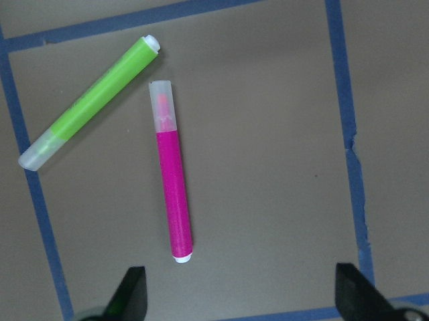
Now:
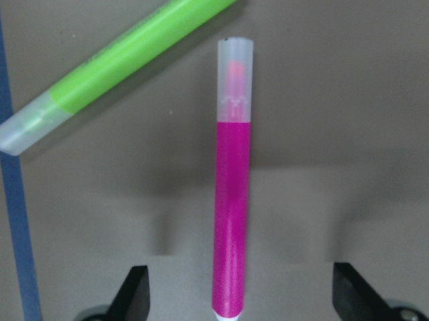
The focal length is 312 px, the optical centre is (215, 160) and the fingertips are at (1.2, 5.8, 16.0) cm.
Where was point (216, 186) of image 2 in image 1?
[162, 173]
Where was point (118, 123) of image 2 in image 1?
[96, 143]
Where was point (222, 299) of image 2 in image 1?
[175, 245]
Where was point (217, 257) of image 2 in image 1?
[169, 218]
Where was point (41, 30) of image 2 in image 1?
[41, 90]
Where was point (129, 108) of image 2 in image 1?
[101, 132]
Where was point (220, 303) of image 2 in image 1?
[175, 248]
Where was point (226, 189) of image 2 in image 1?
[168, 173]
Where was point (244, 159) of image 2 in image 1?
[176, 154]
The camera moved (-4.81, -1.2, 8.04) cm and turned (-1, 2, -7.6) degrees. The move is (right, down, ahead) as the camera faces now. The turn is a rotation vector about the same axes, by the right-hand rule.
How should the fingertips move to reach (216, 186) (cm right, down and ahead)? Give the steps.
Match in image 1: (162, 173)
Lens distortion: small
Without the rotation = (162, 173) rotated by (1, -2, 7.6) degrees = (150, 160)
Shift in x = 150 − 216 = -66 px
Pixels from centre = 150 − 215 = -65 px
Depth = (focal length × move right − pixels from centre × move ahead) / shift = (312 × (-4.81) − (-65) × 8.04) / (-66) = (-1500.72 − (-522.6)) / (-66) = -978.12 / (-66) = 14.8 cm
Right of the camera = (x − centre x) × depth / focal length = (216 − 215) × 14.8 / 312 = 0.0 cm
Down from the camera = (y − centre y) × depth / focal length = (186 − 160) × 14.8 / 312 = 1.2 cm
From the fingertips = (right, down, depth) − fingertips = (0.0, 1.2, 14.8) − (1.2, 5.8, 16.0) = (-1.2, -4.6, -1.2) cm
Is that point where the fingertips would close? no
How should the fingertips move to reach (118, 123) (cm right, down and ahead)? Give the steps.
Match in image 1: (96, 143)
Lens distortion: small
Without the rotation = (96, 143) rotated by (1, -2, 7.6) degrees = (87, 121)
Shift in x = 87 − 118 = -31 px
Pixels from centre = 87 − 215 = -128 px
Depth = (focal length × move right − pixels from centre × move ahead) / shift = (312 × (-4.81) − (-128) × 8.04) / (-31) = (-1500.72 − (-1029.12)) / (-31) = -471.6 / (-31) = 15.2 cm
Right of the camera = (x − centre x) × depth / focal length = (118 − 215) × 15.2 / 312 = -4.7 cm
Down from the camera = (y − centre y) × depth / focal length = (123 − 160) × 15.2 / 312 = -1.8 cm
From the fingertips = (right, down, depth) − fingertips = (-4.7, -1.8, 15.2) − (1.2, 5.8, 16.0) = (-5.9, -7.6, -0.8) cm
Is that point where the fingertips would close? no
